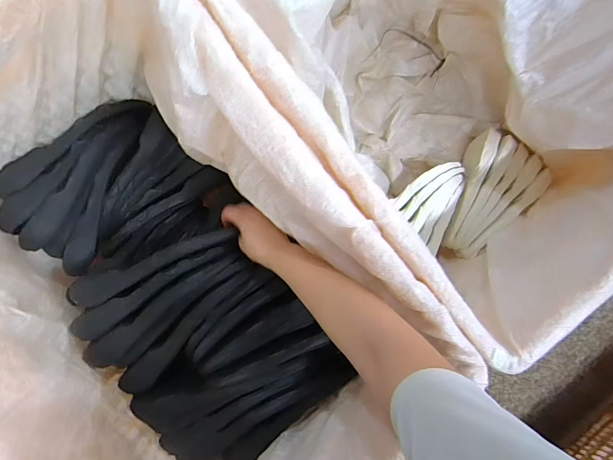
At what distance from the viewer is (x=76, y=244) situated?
624 mm

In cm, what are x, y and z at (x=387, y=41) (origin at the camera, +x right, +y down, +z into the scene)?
(16.8, -39.2, 77.7)

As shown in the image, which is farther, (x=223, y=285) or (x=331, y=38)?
(x=331, y=38)

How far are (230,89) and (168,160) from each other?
31.5 centimetres

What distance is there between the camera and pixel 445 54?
2.574 ft

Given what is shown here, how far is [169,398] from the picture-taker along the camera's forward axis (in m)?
0.576

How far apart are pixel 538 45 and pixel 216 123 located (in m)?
0.473

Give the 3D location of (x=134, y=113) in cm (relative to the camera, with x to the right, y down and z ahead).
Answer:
(-29.2, -19.8, 63.5)

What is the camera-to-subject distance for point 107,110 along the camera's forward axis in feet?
2.074

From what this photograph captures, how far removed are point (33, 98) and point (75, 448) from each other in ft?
1.515

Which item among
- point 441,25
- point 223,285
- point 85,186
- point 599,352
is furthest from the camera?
point 599,352

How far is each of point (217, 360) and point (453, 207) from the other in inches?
20.27

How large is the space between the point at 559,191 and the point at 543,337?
42.5 centimetres

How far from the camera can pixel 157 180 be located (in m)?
0.661

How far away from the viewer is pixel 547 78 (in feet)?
1.831

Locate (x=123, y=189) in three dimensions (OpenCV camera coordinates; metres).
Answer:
(-0.313, -0.070, 0.641)

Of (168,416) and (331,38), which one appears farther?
(331,38)

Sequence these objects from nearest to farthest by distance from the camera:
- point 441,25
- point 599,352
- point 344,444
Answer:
point 344,444
point 441,25
point 599,352

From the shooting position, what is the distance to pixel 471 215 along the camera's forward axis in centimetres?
73.9

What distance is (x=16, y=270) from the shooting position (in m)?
0.586

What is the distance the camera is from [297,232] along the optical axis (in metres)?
0.505

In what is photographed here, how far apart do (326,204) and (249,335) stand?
0.878ft

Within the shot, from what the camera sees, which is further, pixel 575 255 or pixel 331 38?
pixel 331 38
